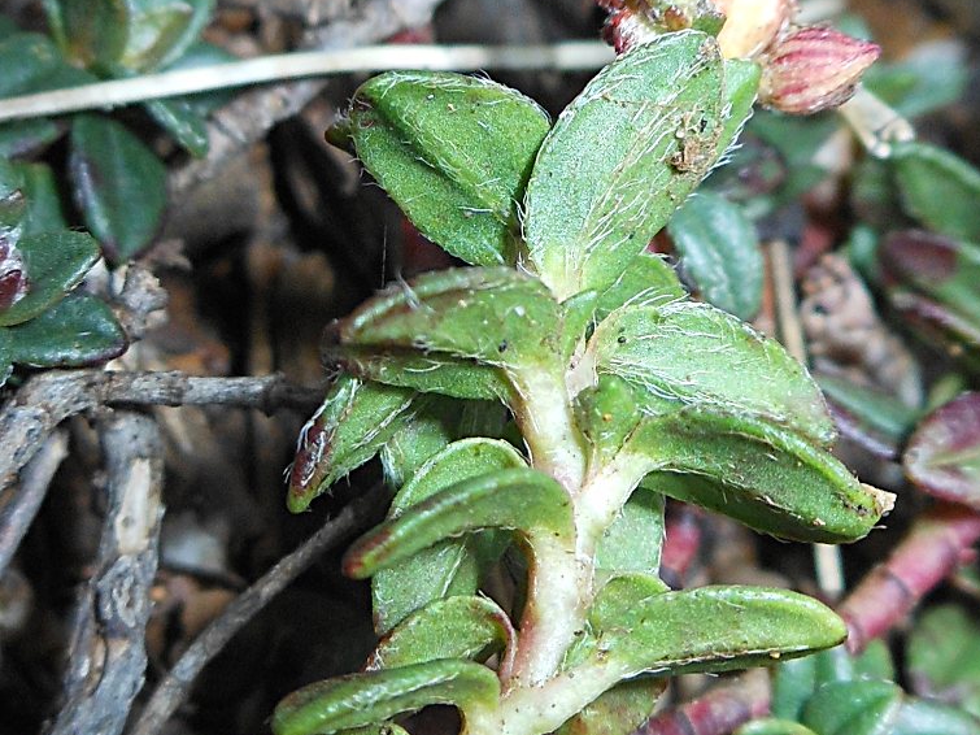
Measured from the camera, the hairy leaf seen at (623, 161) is 69 mm away.
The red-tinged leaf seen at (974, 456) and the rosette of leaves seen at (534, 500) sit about 38 mm from each other.
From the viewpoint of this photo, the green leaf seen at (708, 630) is 68 mm away.
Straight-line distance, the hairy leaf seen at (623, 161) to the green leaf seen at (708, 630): 17 mm.
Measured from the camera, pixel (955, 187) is 106 mm away.
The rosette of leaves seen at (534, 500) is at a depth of 65 mm.
